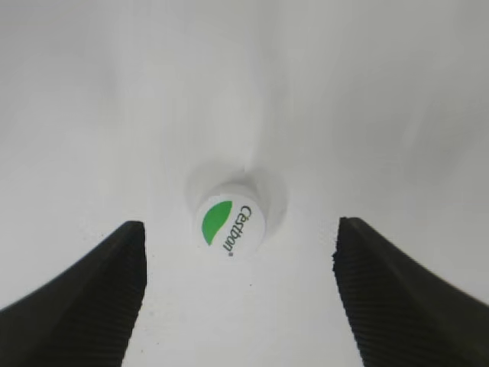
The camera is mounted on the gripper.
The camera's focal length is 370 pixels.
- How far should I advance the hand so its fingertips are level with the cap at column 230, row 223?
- Approx. 2.9 cm.
